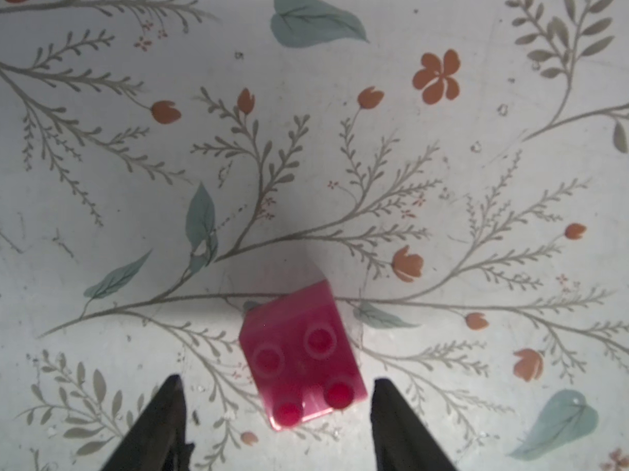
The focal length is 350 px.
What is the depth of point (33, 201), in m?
0.12
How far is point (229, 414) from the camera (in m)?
0.13
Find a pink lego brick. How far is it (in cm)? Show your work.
Position in the image: (294, 338)
Edge pixels: (252, 373), (347, 339)
Span in the image = √((347 - 252)² + (373 - 339)²) = 101 px
True span ≈ 2.9 cm
Depth = focal length × true span / span in the image = 350 × 2.9 / 101 = 10.0 cm
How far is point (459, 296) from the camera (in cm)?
12.2
